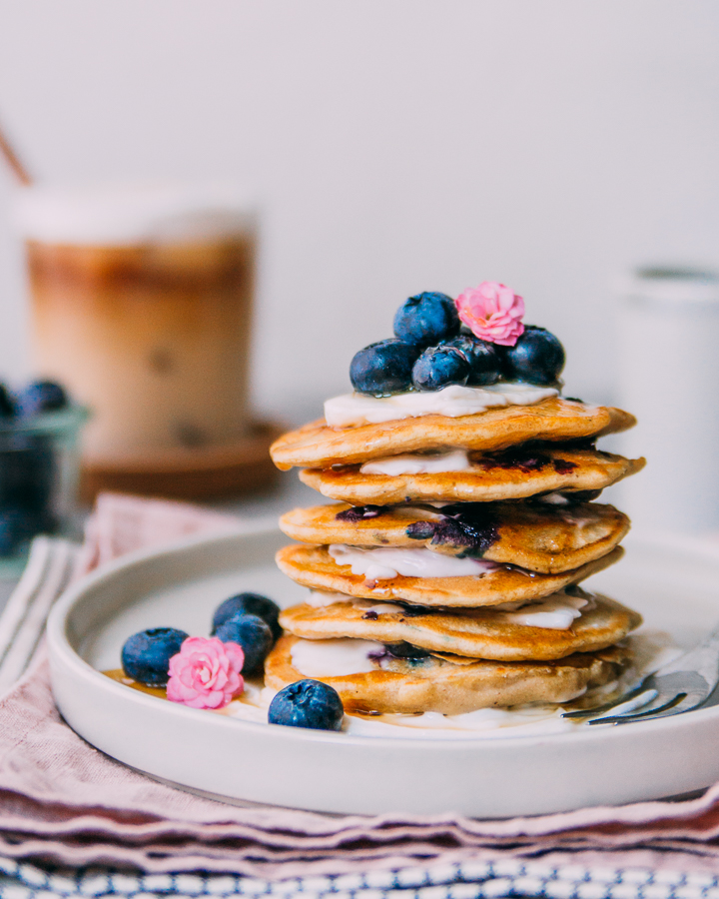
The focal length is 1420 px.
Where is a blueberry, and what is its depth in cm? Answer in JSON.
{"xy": [307, 706], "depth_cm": 27.8}
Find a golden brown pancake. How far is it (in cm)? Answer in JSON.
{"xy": [456, 681], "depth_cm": 28.8}
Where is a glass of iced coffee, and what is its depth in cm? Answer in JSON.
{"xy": [146, 320], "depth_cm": 51.7}
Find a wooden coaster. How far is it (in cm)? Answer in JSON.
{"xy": [188, 469], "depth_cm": 50.7}
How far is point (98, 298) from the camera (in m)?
0.513
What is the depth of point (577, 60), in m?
0.657
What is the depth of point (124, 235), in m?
0.510
